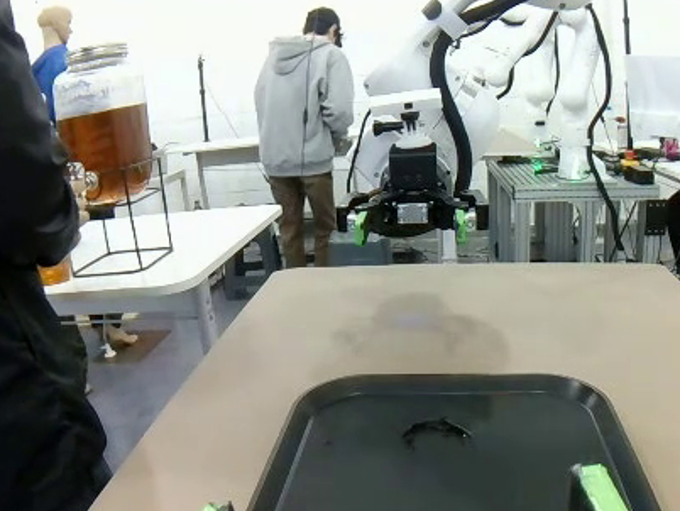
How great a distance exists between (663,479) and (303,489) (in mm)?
262

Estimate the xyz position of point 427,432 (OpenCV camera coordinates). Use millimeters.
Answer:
(69, 141, 471)

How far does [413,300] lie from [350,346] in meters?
0.146

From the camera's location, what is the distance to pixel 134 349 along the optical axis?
291.8 cm

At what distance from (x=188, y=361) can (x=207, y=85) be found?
215.7cm

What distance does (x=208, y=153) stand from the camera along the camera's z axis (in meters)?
3.506

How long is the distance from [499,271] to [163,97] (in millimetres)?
3831

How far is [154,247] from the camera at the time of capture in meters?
1.071

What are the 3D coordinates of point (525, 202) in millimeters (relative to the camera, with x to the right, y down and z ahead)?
(699, -210, 2254)

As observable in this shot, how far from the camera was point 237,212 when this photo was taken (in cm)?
133.8

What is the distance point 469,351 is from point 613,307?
21.5cm

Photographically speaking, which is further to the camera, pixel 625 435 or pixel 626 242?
pixel 626 242

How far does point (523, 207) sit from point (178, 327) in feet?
6.094

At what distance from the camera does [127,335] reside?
10.016ft

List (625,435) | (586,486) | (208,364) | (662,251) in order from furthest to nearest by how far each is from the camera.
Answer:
(662,251), (208,364), (625,435), (586,486)

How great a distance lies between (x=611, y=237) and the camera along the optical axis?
2285mm

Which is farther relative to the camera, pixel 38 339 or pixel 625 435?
pixel 38 339

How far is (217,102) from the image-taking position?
4.107 meters

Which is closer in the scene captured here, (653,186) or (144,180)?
(144,180)

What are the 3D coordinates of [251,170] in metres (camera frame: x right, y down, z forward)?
(-0.545, -0.525, 3.709)

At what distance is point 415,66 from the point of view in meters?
0.621

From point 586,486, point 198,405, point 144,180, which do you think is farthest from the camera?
point 144,180

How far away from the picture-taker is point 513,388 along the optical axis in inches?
20.48
